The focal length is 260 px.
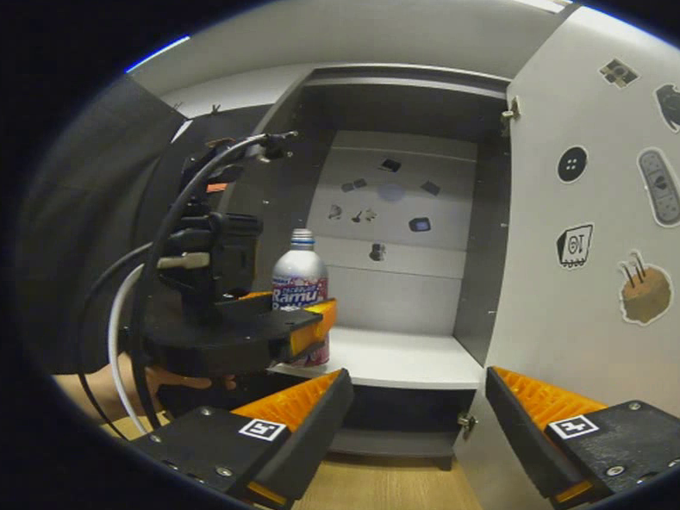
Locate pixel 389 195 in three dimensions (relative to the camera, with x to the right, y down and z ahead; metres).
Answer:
(0.114, -0.163, 0.611)

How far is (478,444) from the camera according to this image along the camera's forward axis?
0.714 feet

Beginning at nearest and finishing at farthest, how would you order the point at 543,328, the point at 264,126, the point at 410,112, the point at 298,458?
the point at 298,458 → the point at 543,328 → the point at 264,126 → the point at 410,112

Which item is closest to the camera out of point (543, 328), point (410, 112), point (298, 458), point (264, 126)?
point (298, 458)

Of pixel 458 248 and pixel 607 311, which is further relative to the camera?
pixel 458 248

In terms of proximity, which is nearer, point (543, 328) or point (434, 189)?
point (543, 328)

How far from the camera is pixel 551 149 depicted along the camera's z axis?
7.25 inches

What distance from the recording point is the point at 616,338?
0.079 metres

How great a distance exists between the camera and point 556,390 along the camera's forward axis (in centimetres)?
7.4

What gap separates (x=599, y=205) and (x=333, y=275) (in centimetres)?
55.5

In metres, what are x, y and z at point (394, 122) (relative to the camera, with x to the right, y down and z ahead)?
(0.102, -0.372, 0.549)

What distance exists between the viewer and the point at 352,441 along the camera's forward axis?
1.125 feet

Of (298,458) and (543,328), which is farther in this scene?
(543,328)

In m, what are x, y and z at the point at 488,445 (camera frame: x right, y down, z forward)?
(0.160, 0.269, 0.193)

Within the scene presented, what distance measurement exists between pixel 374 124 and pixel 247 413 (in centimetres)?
67.3

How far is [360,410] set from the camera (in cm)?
46.0

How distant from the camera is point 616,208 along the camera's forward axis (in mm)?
94

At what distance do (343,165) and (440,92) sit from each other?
0.331m

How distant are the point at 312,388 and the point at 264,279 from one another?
362 millimetres

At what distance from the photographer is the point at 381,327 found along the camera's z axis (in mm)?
591

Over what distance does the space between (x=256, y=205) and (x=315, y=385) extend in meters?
0.335

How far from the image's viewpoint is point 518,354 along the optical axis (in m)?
0.207

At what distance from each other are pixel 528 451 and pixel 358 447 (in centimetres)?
40.2
